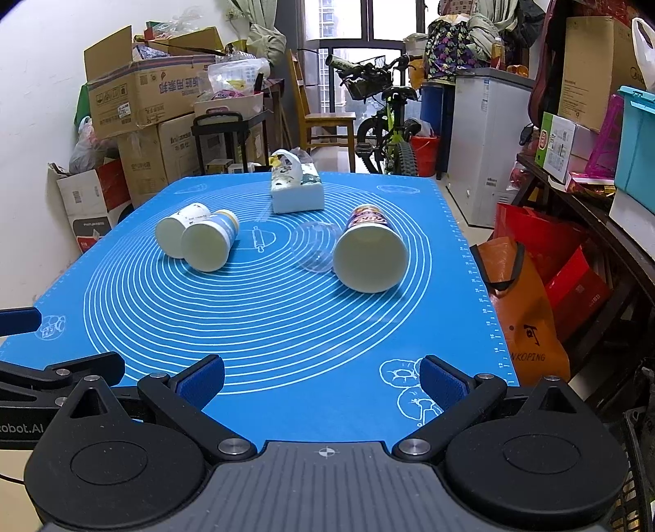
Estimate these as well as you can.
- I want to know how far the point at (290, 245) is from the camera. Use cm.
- 42.1 cm.
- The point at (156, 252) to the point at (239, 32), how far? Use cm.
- 183.3 cm.
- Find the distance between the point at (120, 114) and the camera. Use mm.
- 665 mm.
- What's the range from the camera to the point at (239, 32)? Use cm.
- 136.3 cm.
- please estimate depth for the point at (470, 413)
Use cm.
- 6.8 cm.
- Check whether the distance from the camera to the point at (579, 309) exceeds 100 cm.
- No.
